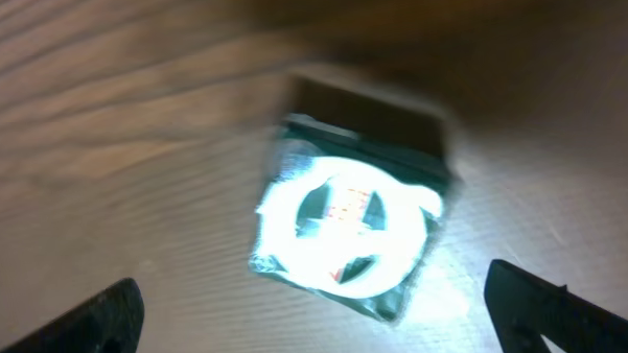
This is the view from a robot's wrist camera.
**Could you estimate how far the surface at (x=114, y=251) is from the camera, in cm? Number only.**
18.4

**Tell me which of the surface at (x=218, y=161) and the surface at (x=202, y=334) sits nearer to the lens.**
surface at (x=218, y=161)

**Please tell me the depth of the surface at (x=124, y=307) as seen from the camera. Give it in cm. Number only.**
8.2

